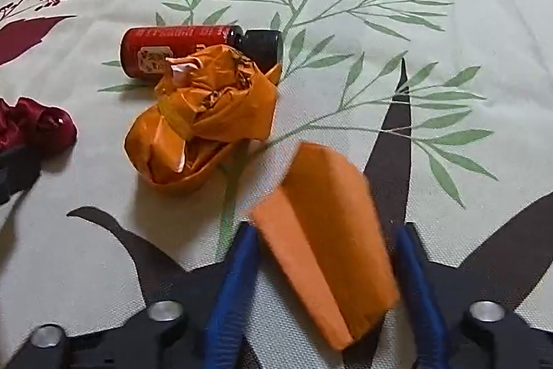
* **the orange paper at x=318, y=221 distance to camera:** 11.4 centimetres
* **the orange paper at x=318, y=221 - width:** 3.0 centimetres
